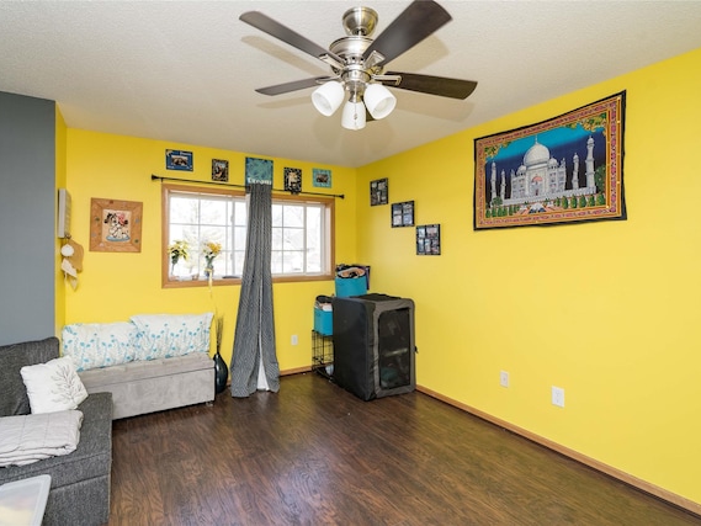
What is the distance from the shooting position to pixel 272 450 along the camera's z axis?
262cm

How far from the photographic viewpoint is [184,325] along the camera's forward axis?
3.44m

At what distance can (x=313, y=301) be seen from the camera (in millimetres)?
4442

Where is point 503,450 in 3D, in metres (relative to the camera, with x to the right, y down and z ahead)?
(1.07, 1.31, 2.67)

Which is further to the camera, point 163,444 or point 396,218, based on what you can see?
point 396,218

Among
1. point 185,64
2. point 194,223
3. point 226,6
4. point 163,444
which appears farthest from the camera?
point 194,223

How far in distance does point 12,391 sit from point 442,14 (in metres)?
2.89

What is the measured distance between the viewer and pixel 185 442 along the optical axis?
2.69 metres

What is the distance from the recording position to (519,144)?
291 centimetres

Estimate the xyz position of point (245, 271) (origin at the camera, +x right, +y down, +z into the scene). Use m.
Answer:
(-1.08, 0.09, 3.81)

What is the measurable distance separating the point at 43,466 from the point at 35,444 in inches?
4.4

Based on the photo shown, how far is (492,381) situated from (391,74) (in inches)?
101

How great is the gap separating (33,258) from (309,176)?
8.92 feet

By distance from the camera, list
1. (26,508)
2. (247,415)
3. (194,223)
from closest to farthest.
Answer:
(26,508) → (247,415) → (194,223)

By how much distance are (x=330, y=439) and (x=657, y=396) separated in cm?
208

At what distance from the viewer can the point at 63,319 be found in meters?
3.04

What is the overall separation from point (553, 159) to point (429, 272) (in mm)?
1483

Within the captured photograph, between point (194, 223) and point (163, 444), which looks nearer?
point (163, 444)

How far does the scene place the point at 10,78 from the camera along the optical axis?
2287 mm

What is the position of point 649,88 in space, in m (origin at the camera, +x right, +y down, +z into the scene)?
(1.75, -1.02, 2.24)

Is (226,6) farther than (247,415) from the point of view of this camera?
No

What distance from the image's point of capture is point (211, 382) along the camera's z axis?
3.34m

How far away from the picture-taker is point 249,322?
12.5 ft
